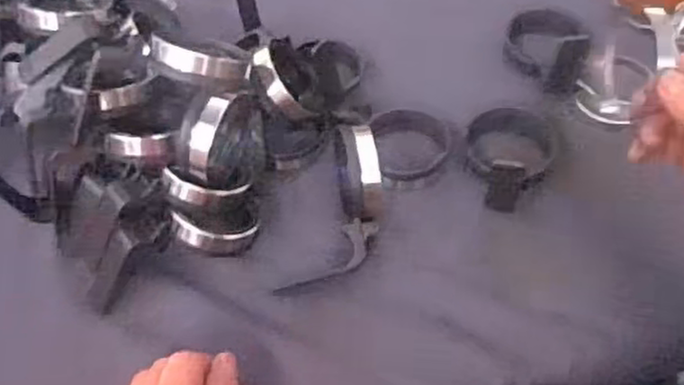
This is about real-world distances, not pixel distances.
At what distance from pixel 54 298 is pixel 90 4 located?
24.2 centimetres

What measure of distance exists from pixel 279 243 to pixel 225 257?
1.63 inches

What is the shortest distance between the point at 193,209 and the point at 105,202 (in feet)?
0.192

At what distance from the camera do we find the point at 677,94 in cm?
39.6

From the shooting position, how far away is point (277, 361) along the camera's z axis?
0.491 meters

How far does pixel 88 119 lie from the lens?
490 millimetres

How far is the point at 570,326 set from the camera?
48.9cm

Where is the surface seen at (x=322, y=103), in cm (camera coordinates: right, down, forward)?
(-1.6, -7.2, 57.2)

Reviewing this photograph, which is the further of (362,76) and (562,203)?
(362,76)

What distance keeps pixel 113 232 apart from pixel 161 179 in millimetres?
48

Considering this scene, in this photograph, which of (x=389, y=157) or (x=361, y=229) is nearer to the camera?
(x=361, y=229)

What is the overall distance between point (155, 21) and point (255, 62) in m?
0.126

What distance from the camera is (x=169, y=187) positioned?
0.487m

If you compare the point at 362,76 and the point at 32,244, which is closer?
the point at 32,244

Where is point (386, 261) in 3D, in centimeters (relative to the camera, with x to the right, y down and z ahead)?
(3.3, 5.1, 52.2)

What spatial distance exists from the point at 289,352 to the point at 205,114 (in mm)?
175

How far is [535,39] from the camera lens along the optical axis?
0.585 metres

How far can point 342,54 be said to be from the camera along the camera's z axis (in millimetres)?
617

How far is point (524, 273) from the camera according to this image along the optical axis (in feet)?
1.674

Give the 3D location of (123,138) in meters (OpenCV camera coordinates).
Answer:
(-0.151, -0.038, 0.485)

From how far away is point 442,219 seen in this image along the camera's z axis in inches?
21.11
